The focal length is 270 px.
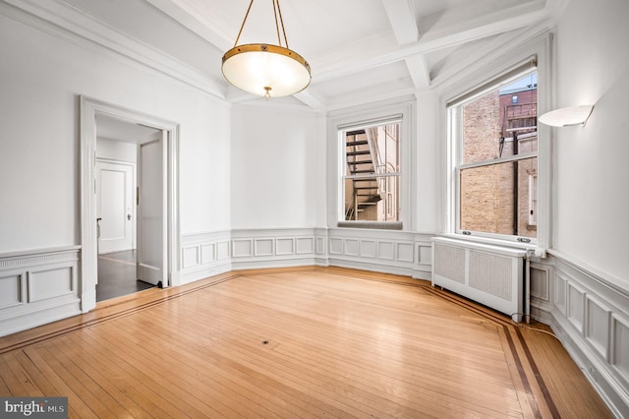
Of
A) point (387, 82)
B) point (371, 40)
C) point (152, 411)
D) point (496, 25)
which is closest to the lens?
point (152, 411)

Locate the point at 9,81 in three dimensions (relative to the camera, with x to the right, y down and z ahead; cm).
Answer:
(-279, -117, 251)

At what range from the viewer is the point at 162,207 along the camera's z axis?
4051mm

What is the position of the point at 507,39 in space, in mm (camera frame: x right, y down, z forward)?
(2110, -1853, 3002)

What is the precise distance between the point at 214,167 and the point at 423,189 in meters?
3.49

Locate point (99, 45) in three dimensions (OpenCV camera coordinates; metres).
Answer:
(-2.43, -1.85, 3.11)

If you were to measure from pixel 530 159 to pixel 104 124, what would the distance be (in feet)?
23.7

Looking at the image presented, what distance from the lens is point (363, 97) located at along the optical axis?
4.88 m

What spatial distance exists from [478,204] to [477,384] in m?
2.50

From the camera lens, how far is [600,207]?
6.11 ft

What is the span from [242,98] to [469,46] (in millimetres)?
3436

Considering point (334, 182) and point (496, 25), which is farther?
point (334, 182)

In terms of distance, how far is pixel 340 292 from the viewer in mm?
3855

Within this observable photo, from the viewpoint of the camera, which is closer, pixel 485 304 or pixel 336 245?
pixel 485 304

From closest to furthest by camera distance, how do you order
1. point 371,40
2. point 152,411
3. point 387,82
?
1. point 152,411
2. point 371,40
3. point 387,82

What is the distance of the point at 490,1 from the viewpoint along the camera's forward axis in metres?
2.77

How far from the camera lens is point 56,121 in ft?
9.21

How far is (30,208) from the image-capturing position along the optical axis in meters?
2.65

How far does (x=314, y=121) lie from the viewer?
5.41 m

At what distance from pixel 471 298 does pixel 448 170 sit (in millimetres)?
1795

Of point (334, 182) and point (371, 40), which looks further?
point (334, 182)

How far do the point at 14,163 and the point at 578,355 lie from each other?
199 inches

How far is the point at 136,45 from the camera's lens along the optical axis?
11.0ft
